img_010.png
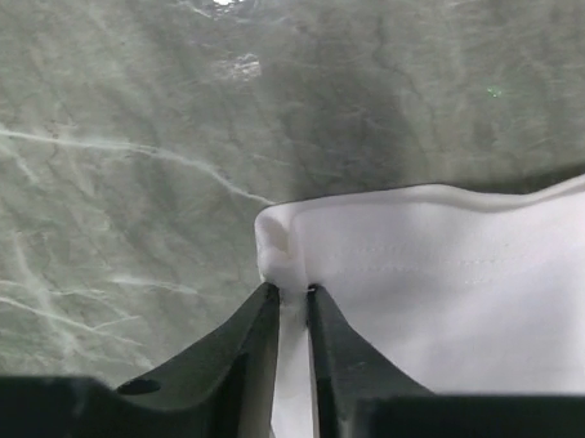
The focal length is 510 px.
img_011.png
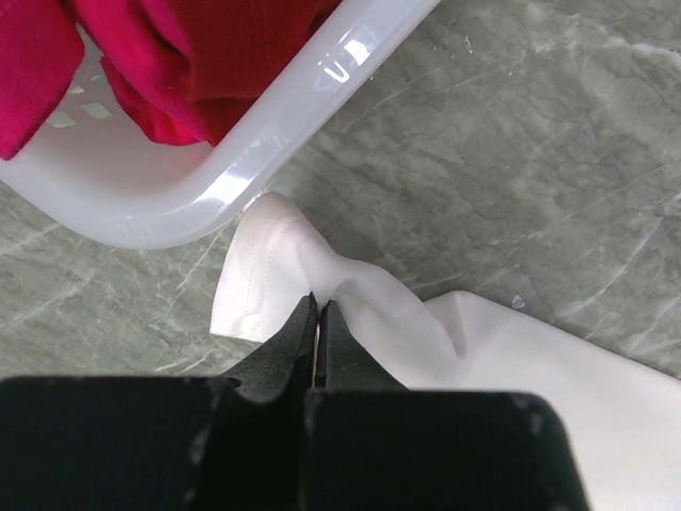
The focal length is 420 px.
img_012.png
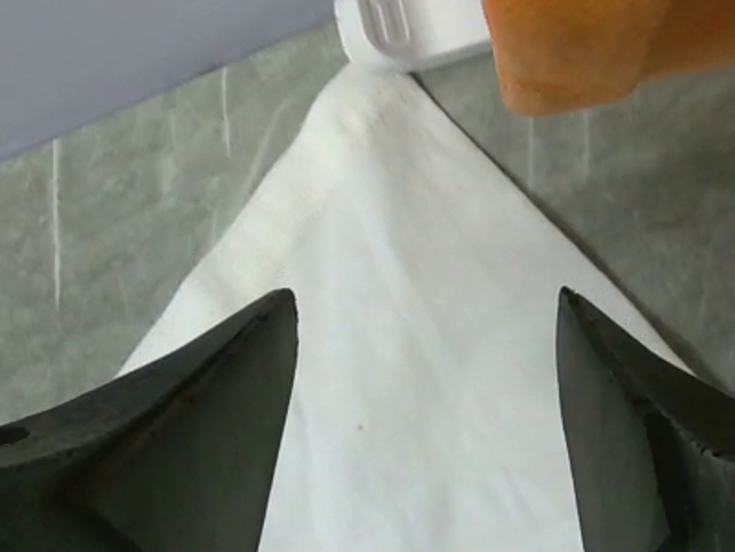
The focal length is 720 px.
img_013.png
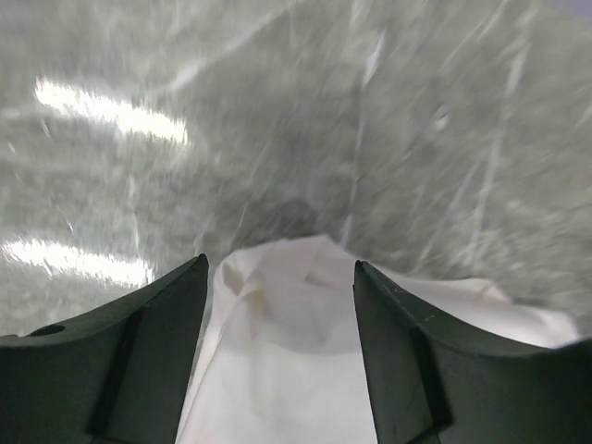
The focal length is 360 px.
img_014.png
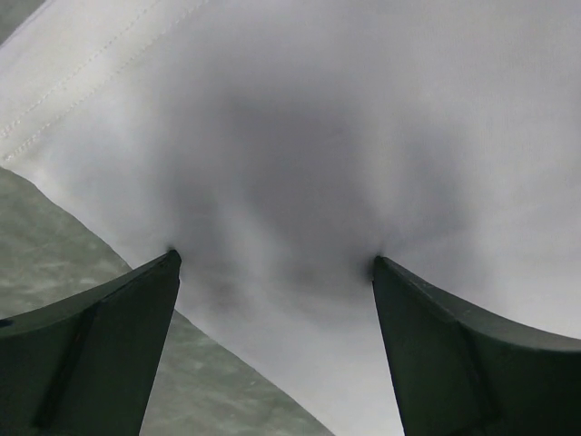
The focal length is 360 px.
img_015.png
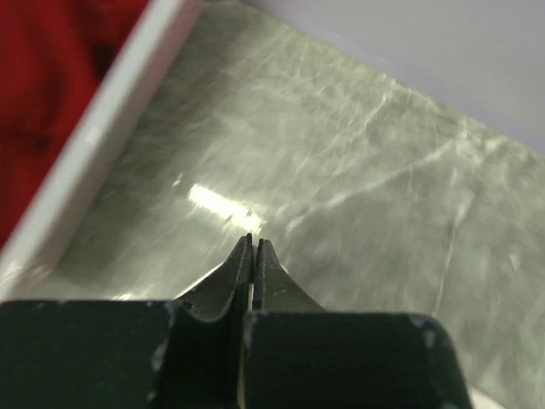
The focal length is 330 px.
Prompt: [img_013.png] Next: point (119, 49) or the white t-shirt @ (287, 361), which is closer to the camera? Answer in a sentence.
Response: Between point (119, 49) and the white t-shirt @ (287, 361), the one more in the foreground is point (119, 49).

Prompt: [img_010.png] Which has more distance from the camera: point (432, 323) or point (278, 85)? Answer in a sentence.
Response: Between point (278, 85) and point (432, 323), the object deeper in the scene is point (432, 323).

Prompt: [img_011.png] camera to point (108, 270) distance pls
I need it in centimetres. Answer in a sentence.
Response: From where the picture was taken, point (108, 270) is about 23.1 cm away.

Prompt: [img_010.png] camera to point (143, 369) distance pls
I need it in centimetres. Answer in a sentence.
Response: Point (143, 369) lies at roughly 17.7 cm from the camera.

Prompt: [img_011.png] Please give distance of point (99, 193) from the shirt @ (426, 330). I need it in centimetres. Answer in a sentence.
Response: The estimated distance from the shirt @ (426, 330) to point (99, 193) is 15.6 cm.

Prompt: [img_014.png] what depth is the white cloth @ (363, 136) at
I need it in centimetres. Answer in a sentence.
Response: The depth of the white cloth @ (363, 136) is 11.9 cm.

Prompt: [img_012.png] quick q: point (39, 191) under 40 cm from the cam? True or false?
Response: True

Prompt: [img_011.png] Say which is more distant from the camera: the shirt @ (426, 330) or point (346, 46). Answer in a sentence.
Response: From the camera's viewpoint, the farther of the shirt @ (426, 330) and point (346, 46) is the shirt @ (426, 330).

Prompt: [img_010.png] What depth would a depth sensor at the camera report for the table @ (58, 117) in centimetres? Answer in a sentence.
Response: The depth of the table @ (58, 117) is 13.1 cm.

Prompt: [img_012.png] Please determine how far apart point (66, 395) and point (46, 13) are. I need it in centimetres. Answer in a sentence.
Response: The real-world distance between point (66, 395) and point (46, 13) is approximately 16.2 cm.

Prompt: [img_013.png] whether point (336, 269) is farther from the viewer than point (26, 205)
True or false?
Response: True

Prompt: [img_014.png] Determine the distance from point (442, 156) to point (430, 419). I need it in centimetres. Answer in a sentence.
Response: The Euclidean distance from point (442, 156) to point (430, 419) measures 8.2 cm.

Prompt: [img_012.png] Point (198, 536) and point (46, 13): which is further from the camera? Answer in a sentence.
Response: Between point (198, 536) and point (46, 13), the object deeper in the scene is point (46, 13).

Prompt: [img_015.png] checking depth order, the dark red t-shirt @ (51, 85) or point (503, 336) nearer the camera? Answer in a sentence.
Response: Between the dark red t-shirt @ (51, 85) and point (503, 336), the one closer to the camera is the dark red t-shirt @ (51, 85).

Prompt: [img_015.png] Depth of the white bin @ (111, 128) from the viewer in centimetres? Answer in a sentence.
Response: Seen from the camera, the white bin @ (111, 128) lies at a depth of 19.0 cm.

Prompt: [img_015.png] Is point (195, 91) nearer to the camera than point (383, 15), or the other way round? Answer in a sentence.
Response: Of the two, point (383, 15) and point (195, 91), the one nearest the camera is point (383, 15).

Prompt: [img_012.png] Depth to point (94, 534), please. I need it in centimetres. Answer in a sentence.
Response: Measured from the camera, point (94, 534) is 7.1 cm away.

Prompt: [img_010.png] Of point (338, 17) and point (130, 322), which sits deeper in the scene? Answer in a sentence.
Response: Measured from the camera, the farther of point (338, 17) and point (130, 322) is point (130, 322).

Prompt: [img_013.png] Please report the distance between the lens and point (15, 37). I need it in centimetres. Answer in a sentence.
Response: Point (15, 37) lies at roughly 17.4 cm from the camera.

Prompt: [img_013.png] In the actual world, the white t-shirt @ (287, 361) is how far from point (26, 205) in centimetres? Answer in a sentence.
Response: A string stretched from the white t-shirt @ (287, 361) to point (26, 205) would measure 17.7 cm.

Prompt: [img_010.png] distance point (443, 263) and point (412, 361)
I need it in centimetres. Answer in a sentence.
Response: The vector from point (443, 263) to point (412, 361) has a length of 3.9 cm.

